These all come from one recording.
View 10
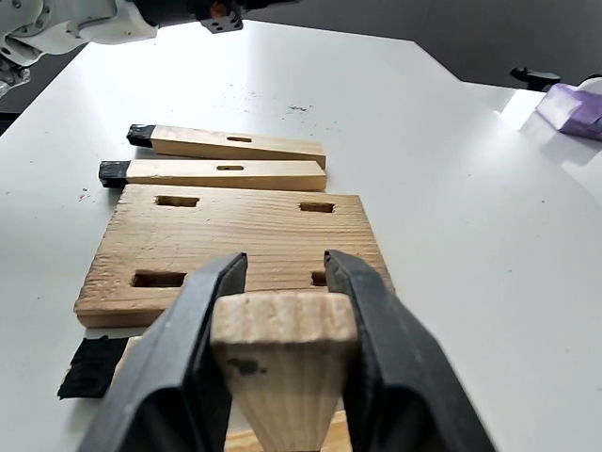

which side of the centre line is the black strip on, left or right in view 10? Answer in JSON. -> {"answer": "left"}
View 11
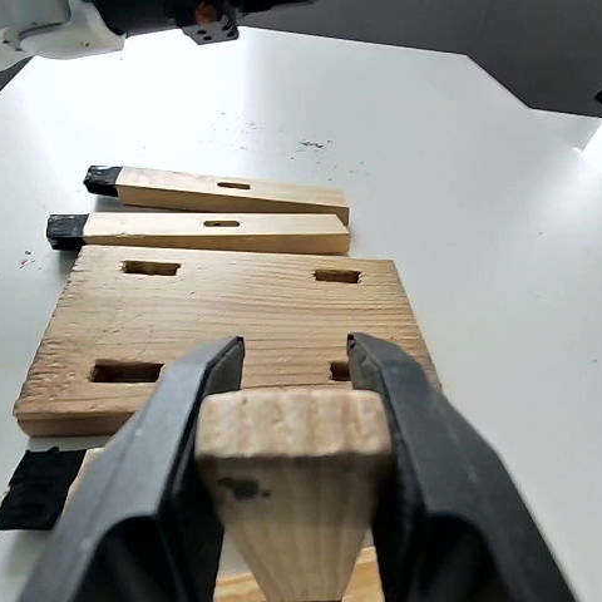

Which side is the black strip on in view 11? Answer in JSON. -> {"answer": "left"}
